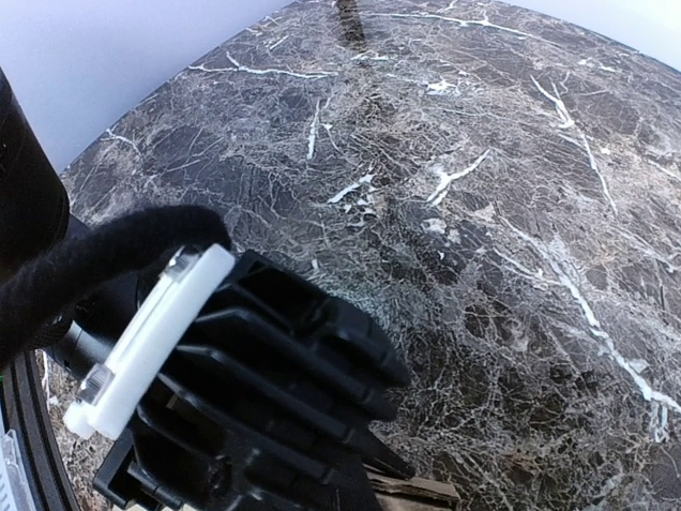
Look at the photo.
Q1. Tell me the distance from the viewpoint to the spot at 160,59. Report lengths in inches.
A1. 18.7 inches.

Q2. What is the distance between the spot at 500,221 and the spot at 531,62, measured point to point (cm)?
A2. 21.3 centimeters.

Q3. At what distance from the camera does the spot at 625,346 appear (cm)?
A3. 16.1 centimeters.

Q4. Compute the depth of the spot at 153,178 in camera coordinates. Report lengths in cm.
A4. 34.5 centimeters.

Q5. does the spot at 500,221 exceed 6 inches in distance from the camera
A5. Yes.

